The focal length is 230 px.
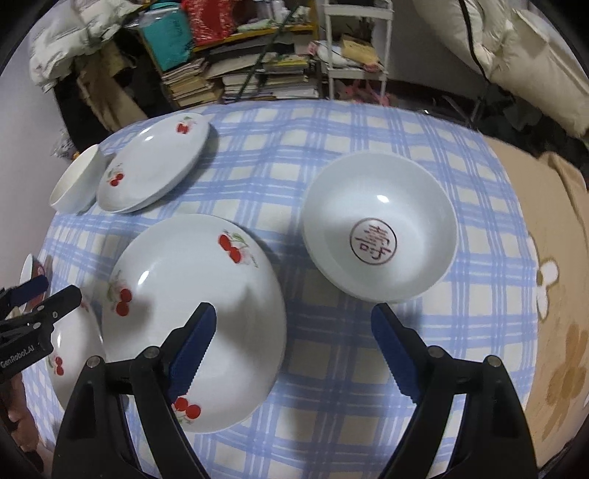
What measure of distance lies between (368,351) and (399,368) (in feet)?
0.283

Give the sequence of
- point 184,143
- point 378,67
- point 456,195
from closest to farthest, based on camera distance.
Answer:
1. point 456,195
2. point 184,143
3. point 378,67

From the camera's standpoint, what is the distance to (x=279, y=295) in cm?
15.7

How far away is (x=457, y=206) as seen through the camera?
0.184 m

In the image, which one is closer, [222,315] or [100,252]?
[222,315]

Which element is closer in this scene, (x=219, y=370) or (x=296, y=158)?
(x=219, y=370)

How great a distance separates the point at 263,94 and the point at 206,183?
834mm

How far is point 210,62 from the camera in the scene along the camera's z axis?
0.703 meters

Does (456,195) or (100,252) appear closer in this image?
(456,195)

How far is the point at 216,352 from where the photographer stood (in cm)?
16.6

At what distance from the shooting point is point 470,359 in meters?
0.131

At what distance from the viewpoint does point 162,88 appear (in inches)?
28.69

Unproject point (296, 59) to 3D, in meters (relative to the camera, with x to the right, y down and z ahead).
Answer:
(0.011, -0.737, 0.686)

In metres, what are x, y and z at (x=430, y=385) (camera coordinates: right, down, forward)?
(0.043, 0.045, 0.052)

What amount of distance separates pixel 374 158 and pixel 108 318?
287 millimetres

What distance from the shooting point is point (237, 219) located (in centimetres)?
20.9

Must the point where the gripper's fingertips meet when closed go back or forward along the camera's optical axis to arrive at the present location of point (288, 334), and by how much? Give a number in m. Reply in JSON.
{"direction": "forward", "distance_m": 0.039}

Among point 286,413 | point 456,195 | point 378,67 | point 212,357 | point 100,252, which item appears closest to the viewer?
point 286,413

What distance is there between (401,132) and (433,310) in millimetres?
218

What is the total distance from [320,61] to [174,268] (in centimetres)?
75.7

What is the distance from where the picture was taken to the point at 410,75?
819 mm

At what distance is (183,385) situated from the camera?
68 millimetres

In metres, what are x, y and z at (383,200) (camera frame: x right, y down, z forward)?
(0.078, -0.038, 0.184)

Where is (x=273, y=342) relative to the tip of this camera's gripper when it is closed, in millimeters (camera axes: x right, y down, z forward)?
(-15, 32, 18)

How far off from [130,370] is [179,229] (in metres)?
0.157

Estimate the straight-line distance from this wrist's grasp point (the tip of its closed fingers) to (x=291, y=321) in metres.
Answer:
0.049

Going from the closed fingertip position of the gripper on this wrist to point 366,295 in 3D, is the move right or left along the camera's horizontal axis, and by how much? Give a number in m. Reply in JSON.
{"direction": "right", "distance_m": 0.043}
